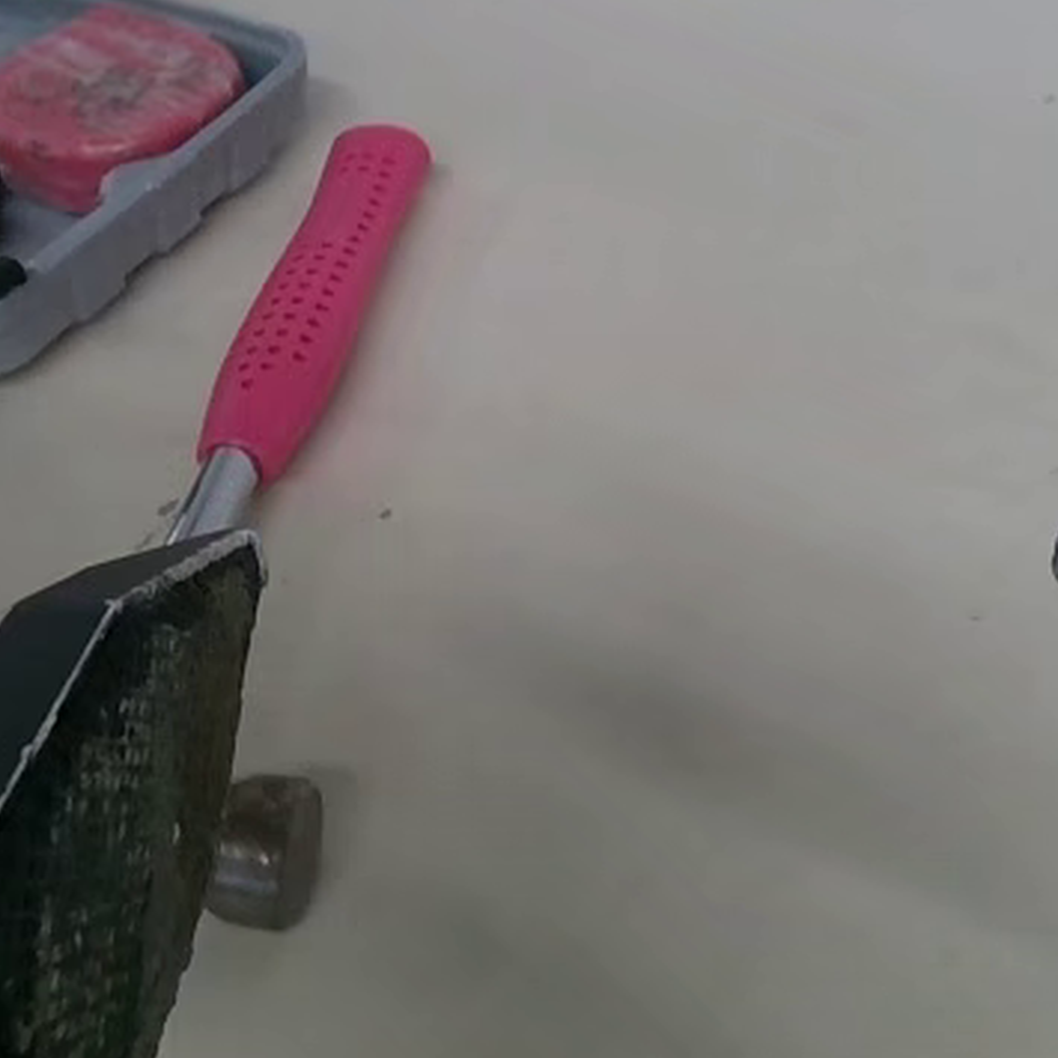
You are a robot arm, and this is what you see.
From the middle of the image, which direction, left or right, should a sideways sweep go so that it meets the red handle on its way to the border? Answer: left
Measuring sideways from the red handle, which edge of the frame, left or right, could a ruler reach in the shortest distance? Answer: left
